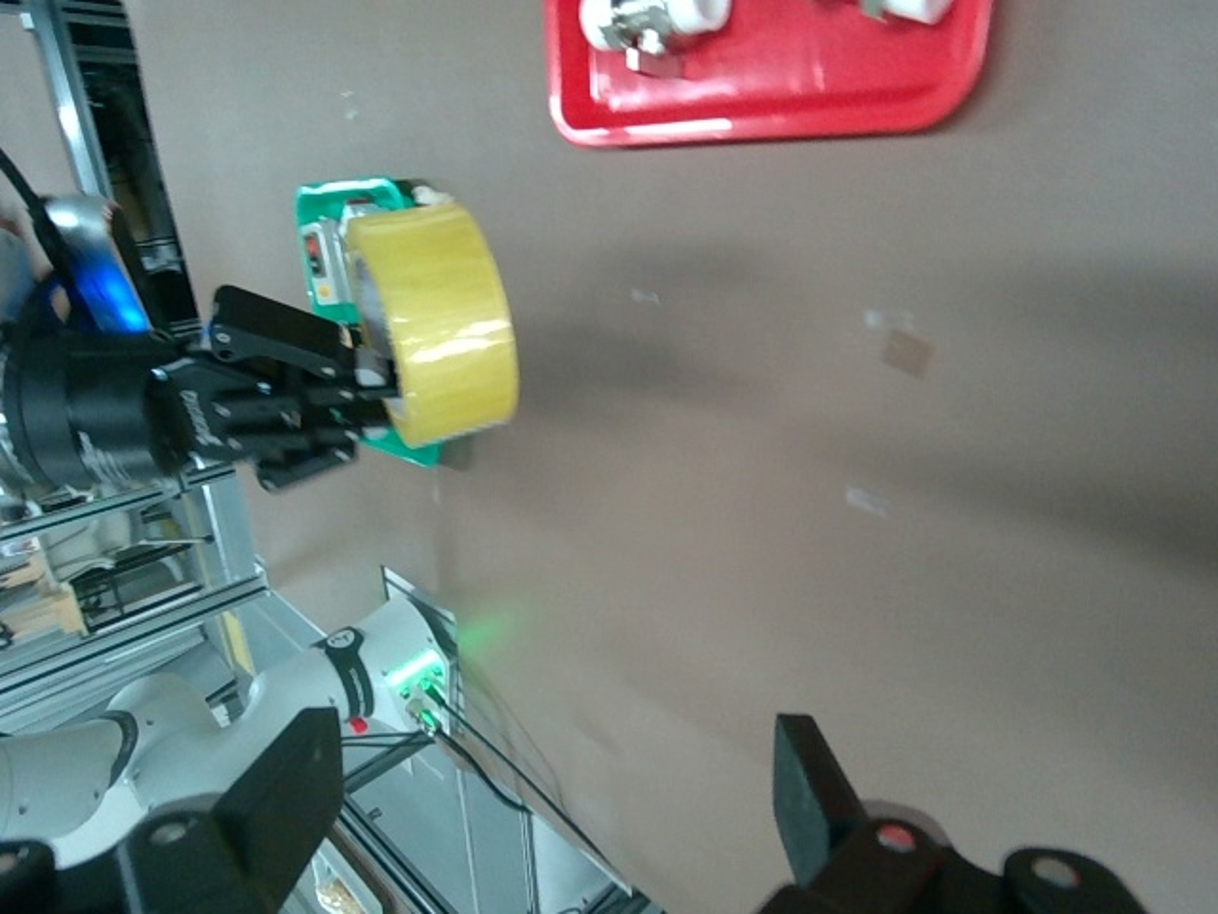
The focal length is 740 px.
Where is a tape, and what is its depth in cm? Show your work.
Pixel: (471, 372)
Edges: (405, 209), (467, 431)
Size in pixels = sqrt((467 - 405)^2 + (431 - 209)^2) = 230 px
Physical size ≈ 12.7 cm
Distance from the camera = focal length * physical size / size in pixels = 740 * 12.7 / 230 = 40.9 cm
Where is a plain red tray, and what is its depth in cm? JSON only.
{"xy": [796, 67], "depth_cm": 46.9}
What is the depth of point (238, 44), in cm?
99.2
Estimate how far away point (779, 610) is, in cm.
61.7
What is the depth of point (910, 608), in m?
0.530
